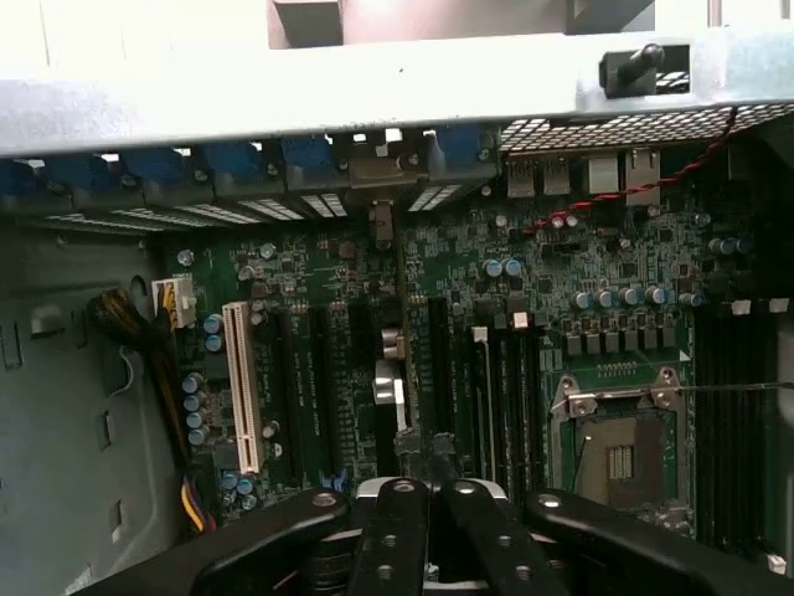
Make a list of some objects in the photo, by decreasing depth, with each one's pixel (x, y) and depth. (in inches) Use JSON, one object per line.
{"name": "black memory slot", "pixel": [705, 360], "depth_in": 10.4}
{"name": "black memory slot", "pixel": [537, 414], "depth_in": 10.3}
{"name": "black memory slot", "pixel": [500, 426], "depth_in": 10.2}
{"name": "black memory slot", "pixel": [514, 401], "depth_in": 10.2}
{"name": "black memory slot", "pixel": [325, 391], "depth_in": 10.1}
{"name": "green motherboard", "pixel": [524, 345], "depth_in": 10.0}
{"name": "blue silver capacitor", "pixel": [245, 486], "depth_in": 9.9}
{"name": "black memory slot", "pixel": [285, 374], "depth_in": 9.9}
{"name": "blue silver capacitor", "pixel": [230, 481], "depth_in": 9.9}
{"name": "black memory slot", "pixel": [438, 325], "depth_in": 9.9}
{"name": "blue silver capacitor", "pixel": [511, 267], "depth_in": 9.8}
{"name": "blue silver capacitor", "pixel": [493, 268], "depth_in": 9.8}
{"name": "blue silver capacitor", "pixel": [197, 436], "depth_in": 9.8}
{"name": "blue silver capacitor", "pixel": [195, 419], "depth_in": 9.7}
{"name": "blue silver capacitor", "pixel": [191, 402], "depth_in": 9.7}
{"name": "blue silver capacitor", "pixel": [191, 384], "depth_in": 9.7}
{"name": "blue silver capacitor", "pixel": [214, 343], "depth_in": 9.6}
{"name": "blue silver capacitor", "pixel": [212, 324], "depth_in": 9.6}
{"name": "white PCI slot", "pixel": [236, 316], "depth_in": 9.4}

